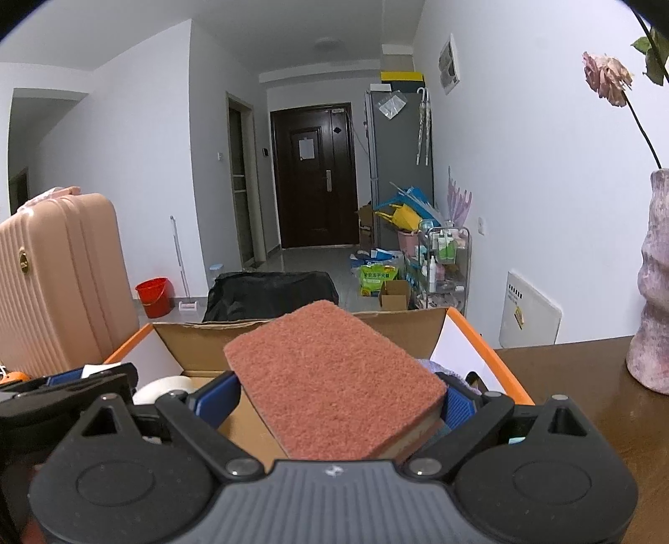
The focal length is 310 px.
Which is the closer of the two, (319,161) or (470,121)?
(470,121)

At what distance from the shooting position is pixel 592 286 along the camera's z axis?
60.9 centimetres

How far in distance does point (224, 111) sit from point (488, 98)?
265.2cm

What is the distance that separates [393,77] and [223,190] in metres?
1.986

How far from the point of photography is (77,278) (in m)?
0.262

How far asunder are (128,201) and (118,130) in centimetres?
73.8

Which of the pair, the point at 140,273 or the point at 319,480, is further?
the point at 140,273

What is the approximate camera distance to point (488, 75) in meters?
1.005

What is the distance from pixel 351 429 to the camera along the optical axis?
10.0 cm

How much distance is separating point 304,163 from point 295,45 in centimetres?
180.0

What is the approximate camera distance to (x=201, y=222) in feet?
8.063

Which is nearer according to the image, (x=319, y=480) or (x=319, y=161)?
(x=319, y=480)

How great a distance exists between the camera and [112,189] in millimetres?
2280

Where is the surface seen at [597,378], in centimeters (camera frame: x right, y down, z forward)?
(29.6, 8.7, 25.0)

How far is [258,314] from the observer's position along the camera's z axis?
1.074 m

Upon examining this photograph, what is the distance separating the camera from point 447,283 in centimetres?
179.6

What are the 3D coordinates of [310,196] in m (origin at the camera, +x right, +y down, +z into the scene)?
(-0.376, -1.544, 4.390)

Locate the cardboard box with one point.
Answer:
[237,328]
